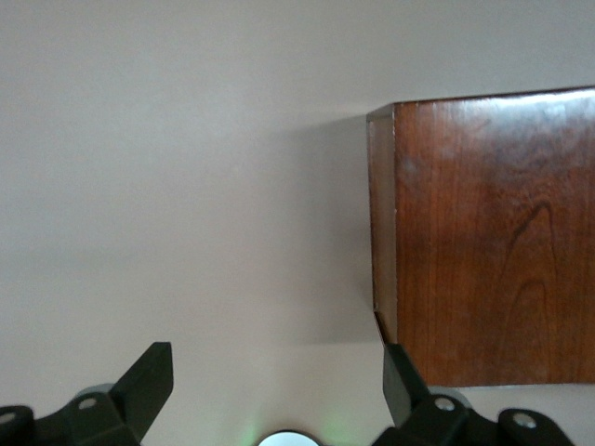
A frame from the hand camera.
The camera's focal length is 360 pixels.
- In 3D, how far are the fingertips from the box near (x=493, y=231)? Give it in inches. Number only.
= 12.7
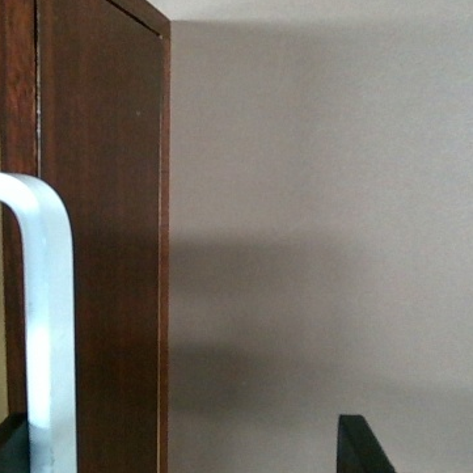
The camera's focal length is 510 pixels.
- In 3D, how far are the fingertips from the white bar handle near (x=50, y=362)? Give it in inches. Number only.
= 2.2
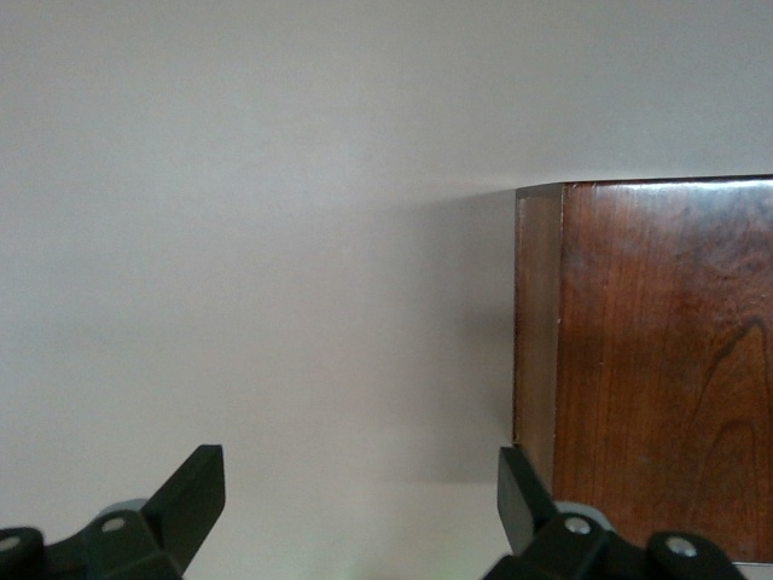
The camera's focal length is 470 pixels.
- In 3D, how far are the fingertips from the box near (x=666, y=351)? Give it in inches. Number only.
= 13.0
